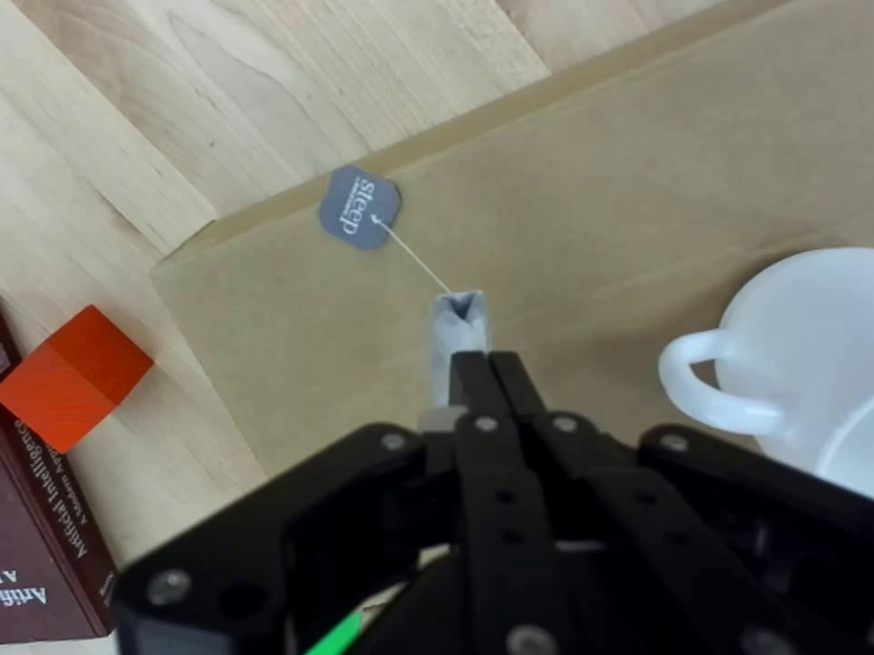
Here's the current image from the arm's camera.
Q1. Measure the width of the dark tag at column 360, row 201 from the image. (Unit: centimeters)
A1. 2.7

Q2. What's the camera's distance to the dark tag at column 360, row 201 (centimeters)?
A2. 25.4

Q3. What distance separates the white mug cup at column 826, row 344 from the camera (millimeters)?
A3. 196

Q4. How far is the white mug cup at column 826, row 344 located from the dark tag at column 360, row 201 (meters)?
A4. 0.158

